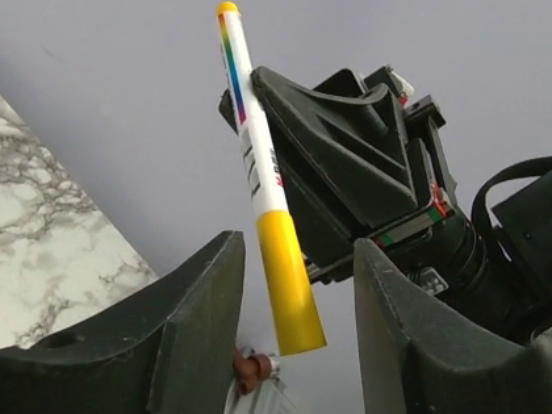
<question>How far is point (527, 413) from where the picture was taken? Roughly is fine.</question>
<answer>Its depth is about 4 cm.</answer>
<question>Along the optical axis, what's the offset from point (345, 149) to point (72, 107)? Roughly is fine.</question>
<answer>51 cm more distance.</answer>
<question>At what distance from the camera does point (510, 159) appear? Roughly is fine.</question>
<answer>Close to 62 cm.</answer>
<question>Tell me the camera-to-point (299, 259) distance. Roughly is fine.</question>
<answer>I'd estimate 14 cm.</answer>
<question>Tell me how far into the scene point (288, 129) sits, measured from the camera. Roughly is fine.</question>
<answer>It's 18 cm away.</answer>
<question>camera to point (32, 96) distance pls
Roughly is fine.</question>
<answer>About 70 cm.</answer>
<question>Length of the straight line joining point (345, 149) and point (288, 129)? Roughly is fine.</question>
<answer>2 cm or so.</answer>
